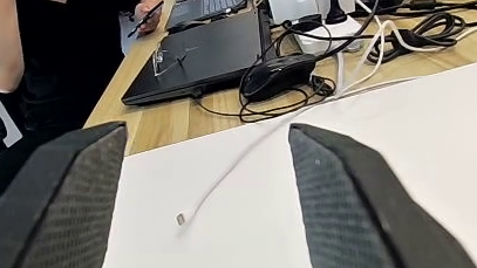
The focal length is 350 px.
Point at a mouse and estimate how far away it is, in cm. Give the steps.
Position in the image: (279, 75)
Edges: (242, 91), (315, 60)
Span in the image = sqrt((315 - 242)^2 + (91 - 60)^2) = 79 px
Real span ≈ 9.8 cm
Depth = focal length * real span / span in the image = 350 * 9.8 / 79 = 43.4 cm
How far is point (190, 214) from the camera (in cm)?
28.4
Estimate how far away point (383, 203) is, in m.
0.06
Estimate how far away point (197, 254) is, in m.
0.25
